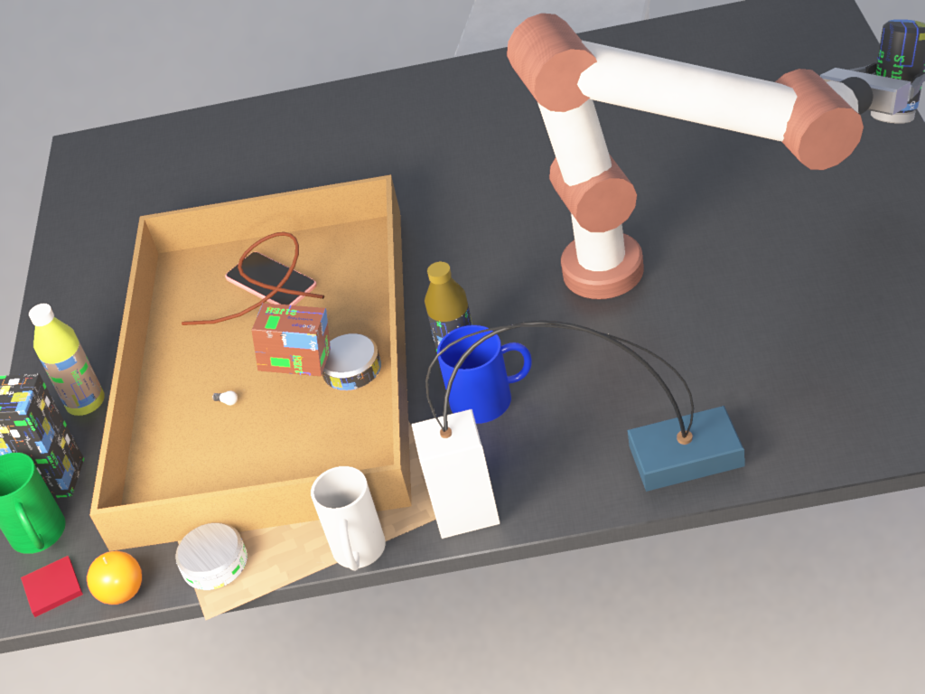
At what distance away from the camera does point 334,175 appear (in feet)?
7.77

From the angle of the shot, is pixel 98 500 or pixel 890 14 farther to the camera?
pixel 890 14

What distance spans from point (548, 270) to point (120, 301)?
668mm

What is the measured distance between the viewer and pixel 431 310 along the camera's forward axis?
1920 millimetres

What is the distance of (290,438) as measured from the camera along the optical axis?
1.96m

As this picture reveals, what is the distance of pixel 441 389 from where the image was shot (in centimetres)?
198.1

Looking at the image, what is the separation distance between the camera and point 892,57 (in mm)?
2005

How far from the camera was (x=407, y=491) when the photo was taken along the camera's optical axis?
1.83 m

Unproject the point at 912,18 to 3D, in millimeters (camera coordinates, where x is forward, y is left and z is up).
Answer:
(4033, -1264, 922)

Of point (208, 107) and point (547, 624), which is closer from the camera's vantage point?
point (208, 107)

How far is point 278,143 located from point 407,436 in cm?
75.8

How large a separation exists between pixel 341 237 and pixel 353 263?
0.07 metres

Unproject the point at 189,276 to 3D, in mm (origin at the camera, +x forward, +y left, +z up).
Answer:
(2238, 426, 110)

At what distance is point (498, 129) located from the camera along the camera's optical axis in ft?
7.82

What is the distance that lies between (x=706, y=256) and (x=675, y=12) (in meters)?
2.35

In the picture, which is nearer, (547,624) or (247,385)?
(247,385)

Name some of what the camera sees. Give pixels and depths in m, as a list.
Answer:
- bottle [65, 362]: 1.990 m
- bulb [226, 398]: 2.007 m

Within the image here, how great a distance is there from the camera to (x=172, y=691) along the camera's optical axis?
9.305 ft
